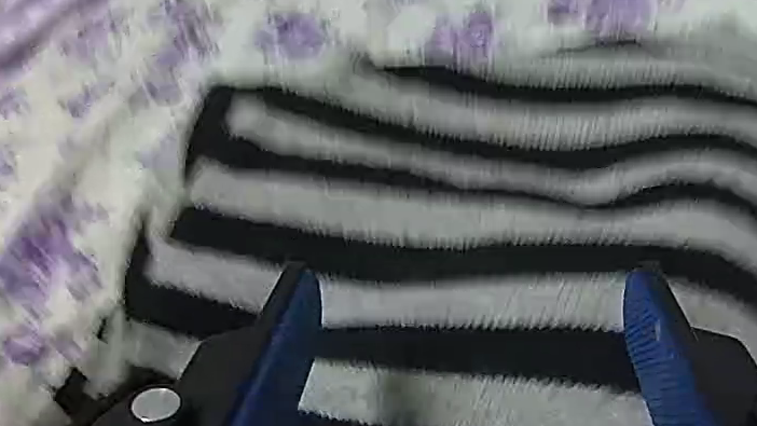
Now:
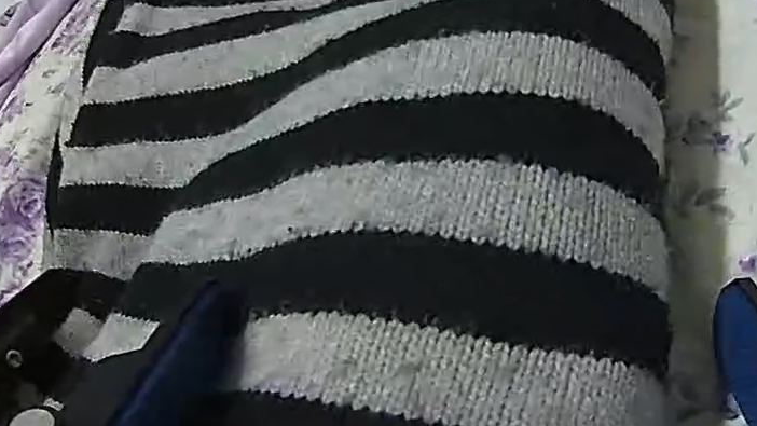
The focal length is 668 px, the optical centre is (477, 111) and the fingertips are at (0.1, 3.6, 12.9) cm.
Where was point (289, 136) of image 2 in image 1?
[481, 334]
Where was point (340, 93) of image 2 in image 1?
[542, 308]
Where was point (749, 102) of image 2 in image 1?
out of view
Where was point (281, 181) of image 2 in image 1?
[476, 378]
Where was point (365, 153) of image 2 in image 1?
[586, 378]
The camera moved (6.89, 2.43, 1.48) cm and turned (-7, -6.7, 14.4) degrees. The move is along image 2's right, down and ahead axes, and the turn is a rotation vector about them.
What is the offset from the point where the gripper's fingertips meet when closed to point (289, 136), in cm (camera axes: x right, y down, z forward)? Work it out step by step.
Match in image 1: (481, 334)
Lens distortion: small
Corrected for the turn = (481, 334) rotated by (7, 6.7, -14.4) degrees = (602, 232)
Parallax in x = 602 − 289 = 313 px
Pixels from centre = 602 − 477 = 125 px
Depth = (focal length × move right − pixels from centre × move ahead) / parallax = (668 × 6.89 − 125 × 1.48) / 313 = (4602.52 − 185) / 313 = 4417.52 / 313 = 14.1 cm
Right of the camera ≈ -4.1 cm
Down from the camera ≈ 0.6 cm
Offset = (right, down, depth) − fingertips = (-4.1, 0.6, 14.1) − (0.1, 3.6, 12.9) = (-4.2, -3.0, 1.2) cm
Between the fingers? no
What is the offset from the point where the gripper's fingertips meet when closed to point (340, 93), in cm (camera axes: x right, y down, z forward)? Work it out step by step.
Match in image 1: (542, 308)
Lens distortion: small
Corrected for the turn = (542, 308) rotated by (7, 6.7, -14.4) degrees = (656, 194)
Parallax in x = 656 − 340 = 316 px
Pixels from centre = 656 − 477 = 179 px
Depth = (focal length × move right − pixels from centre × move ahead) / parallax = (668 × 6.89 − 179 × 1.48) / 316 = (4602.52 − 264.92) / 316 = 4337.6 / 316 = 13.7 cm
Right of the camera = (x − centre x) × depth / focal length = (340 − 477) × 13.7 / 668 = -2.8 cm
Down from the camera = (y − centre y) × depth / focal length = (93 − 111) × 13.7 / 668 = -0.4 cm
Offset = (right, down, depth) − fingertips = (-2.8, -0.4, 13.7) − (0.1, 3.6, 12.9) = (-2.9, -4.0, 0.8) cm
Between the fingers? no
